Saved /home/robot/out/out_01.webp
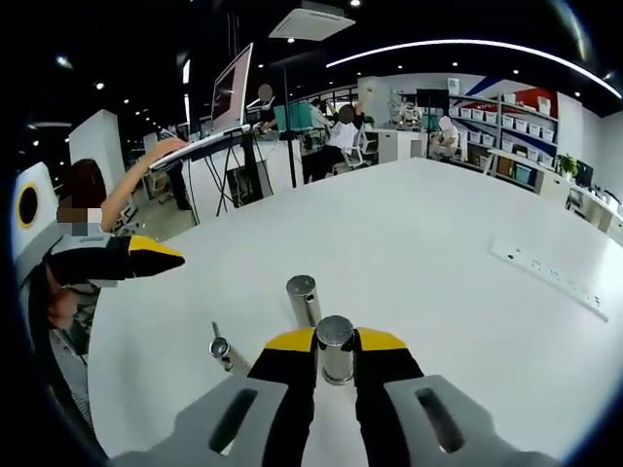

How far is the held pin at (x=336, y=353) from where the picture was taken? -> Approximately 0.1 meters.
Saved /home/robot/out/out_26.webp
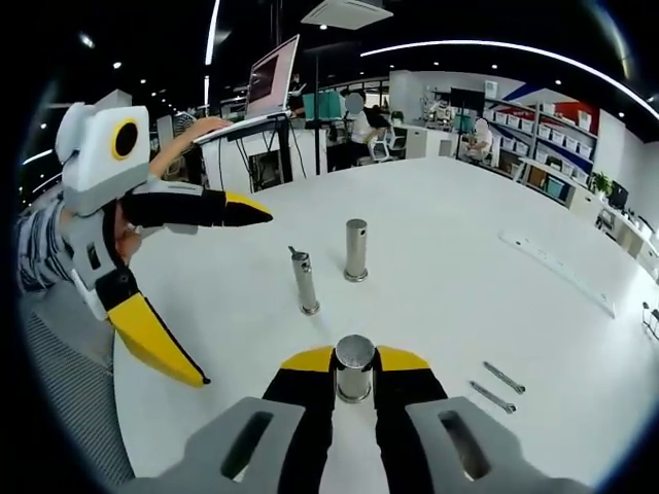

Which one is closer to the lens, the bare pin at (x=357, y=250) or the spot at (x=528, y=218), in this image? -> Should be the bare pin at (x=357, y=250).
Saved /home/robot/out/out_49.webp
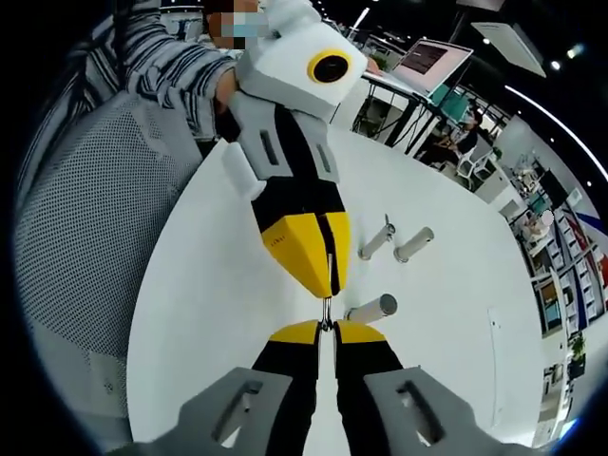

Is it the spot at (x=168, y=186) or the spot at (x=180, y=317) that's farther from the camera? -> The spot at (x=168, y=186) is more distant.
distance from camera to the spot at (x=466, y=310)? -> 0.3 meters, roughly.
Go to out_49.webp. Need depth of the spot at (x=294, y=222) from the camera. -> 0.1 meters or so.
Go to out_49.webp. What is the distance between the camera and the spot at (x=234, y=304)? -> 0.2 meters from the camera.
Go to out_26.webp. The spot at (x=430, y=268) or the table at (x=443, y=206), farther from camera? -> The table at (x=443, y=206) is deeper.
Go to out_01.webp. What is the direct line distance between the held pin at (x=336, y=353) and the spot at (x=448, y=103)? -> That's roughly 4.1 meters.
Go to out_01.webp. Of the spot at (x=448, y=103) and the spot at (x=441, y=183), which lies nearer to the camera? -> It looks like the spot at (x=441, y=183) is nearer.
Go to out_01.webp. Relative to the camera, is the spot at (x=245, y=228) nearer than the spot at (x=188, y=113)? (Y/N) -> Y
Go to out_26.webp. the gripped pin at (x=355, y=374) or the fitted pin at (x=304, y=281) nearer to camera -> The gripped pin is closest.
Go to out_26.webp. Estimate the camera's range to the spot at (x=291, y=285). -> Somewhere near 0.2 meters.
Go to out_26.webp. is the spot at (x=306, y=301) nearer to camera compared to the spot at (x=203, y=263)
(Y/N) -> Y
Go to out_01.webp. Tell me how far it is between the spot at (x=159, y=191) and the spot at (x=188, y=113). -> Straight line: 1.8 meters.
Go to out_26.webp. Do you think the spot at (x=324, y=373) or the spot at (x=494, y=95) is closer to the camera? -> The closer one is the spot at (x=324, y=373).
